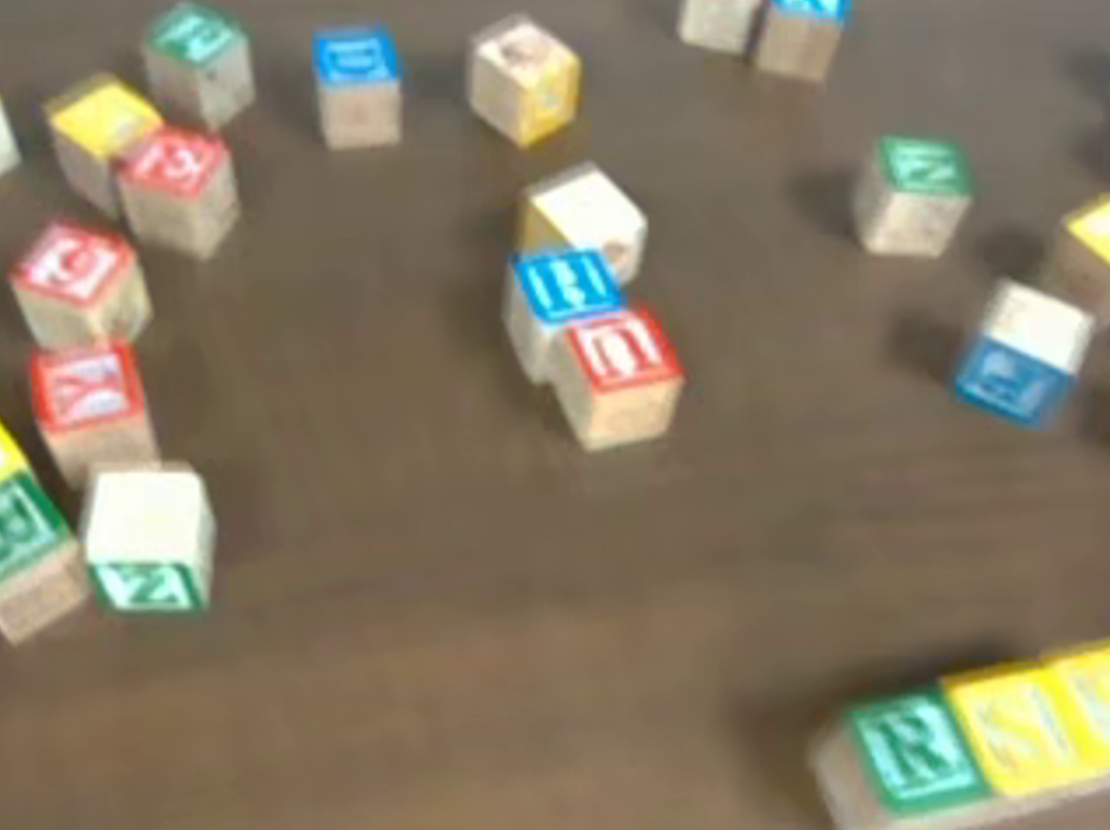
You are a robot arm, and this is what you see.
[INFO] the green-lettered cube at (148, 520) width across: 3.4 cm.
